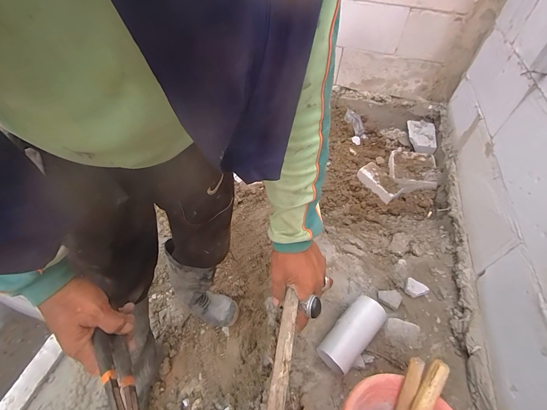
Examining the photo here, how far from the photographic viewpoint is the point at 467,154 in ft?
3.446

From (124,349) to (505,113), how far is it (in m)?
1.176

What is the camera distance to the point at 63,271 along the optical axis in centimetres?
33.6

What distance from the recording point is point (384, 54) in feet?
4.422

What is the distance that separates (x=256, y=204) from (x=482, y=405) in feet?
2.876

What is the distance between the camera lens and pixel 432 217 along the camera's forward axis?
117.4 cm

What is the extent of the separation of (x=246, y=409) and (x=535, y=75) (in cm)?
119.1

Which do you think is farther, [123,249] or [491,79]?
[491,79]

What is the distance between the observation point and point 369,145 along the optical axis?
149.7 centimetres

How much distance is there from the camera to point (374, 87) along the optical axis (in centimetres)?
148.3

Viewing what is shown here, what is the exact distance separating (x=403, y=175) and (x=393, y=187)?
4.63 inches

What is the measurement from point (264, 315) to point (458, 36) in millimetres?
1439

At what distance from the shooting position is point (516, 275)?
660mm

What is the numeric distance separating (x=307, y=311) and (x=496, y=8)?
144.8 centimetres

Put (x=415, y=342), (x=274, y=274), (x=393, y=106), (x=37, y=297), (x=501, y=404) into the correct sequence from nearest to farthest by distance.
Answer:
1. (x=37, y=297)
2. (x=274, y=274)
3. (x=501, y=404)
4. (x=415, y=342)
5. (x=393, y=106)

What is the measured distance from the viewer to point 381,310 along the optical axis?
73.3 centimetres

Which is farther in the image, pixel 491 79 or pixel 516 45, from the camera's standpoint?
pixel 491 79

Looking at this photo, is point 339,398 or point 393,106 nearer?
point 339,398

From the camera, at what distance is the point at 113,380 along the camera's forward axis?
0.988 feet

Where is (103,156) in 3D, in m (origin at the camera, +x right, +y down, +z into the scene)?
(-0.220, -0.063, 0.351)

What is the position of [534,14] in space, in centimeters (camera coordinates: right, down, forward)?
(82.0, -59.9, 85.4)

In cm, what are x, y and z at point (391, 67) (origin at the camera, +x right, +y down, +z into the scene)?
(59.9, -70.2, 138.3)

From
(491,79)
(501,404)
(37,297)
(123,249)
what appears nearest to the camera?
(37,297)
